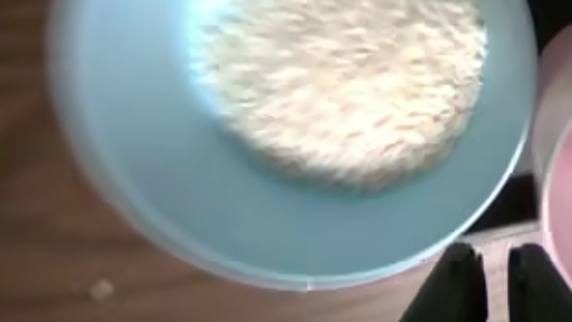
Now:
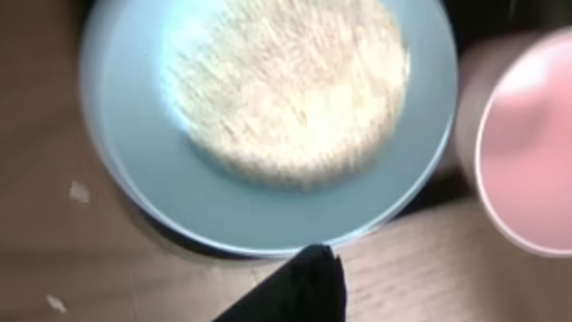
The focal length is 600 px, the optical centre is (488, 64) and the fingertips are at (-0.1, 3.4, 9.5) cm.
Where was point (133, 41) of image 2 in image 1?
[133, 12]
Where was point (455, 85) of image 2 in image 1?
[534, 80]
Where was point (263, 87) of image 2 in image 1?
[301, 69]
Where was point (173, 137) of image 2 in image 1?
[199, 123]
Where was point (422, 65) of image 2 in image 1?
[499, 48]
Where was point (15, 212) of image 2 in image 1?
[55, 192]
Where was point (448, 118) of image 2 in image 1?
[526, 121]
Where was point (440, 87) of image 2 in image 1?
[519, 79]
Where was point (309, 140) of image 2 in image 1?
[356, 135]
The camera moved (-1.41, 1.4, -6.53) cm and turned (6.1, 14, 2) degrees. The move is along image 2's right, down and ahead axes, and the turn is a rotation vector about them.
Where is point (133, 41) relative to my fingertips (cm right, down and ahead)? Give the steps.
Same point in image 1: (133, 12)
Lens distortion: small
Without the rotation = (133, 12) rotated by (-6.1, -14, -2) degrees = (-103, 90)
Parallax in x = -103 - 133 = -236 px
Pixels from centre = -103 - 488 = -591 px
Depth = (focal length * move right - pixels from centre * move ahead) / parallax = (600 * (-1.41) - (-591) * (-6.53)) / (-236) = (-846 - 3859.23) / (-236) = -4705.23 / (-236) = 19.9 cm
Right of the camera ~ -11.9 cm
Down from the camera ~ -0.8 cm
From the fingertips = (right, down, depth) - fingertips = (-11.9, -0.8, 19.9) - (-0.1, 3.4, 9.5) = (-11.8, -4.2, 10.4) cm
Between the fingers? no
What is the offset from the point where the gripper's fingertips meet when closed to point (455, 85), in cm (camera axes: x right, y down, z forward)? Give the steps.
Same point in image 1: (534, 80)
Lens distortion: small
Without the rotation = (534, 80) rotated by (-6.1, -14, -2) degrees = (388, 146)
Parallax in x = 388 - 455 = -67 px
Pixels from centre = 388 - 488 = -100 px
Depth = (focal length * move right - pixels from centre * move ahead) / parallax = (600 * (-1.41) - (-100) * (-6.53)) / (-67) = (-846 - 653) / (-67) = -1499 / (-67) = 22.4 cm
Right of the camera = (x - centre x) * depth / focal length = (455 - 488) * 22.4 / 600 = -1.2 cm
Down from the camera = (y - centre y) * depth / focal length = (85 - 64) * 22.4 / 600 = 0.8 cm
From the fingertips = (right, down, depth) - fingertips = (-1.2, 0.8, 22.4) - (-0.1, 3.4, 9.5) = (-1.1, -2.6, 12.9) cm
Between the fingers? no
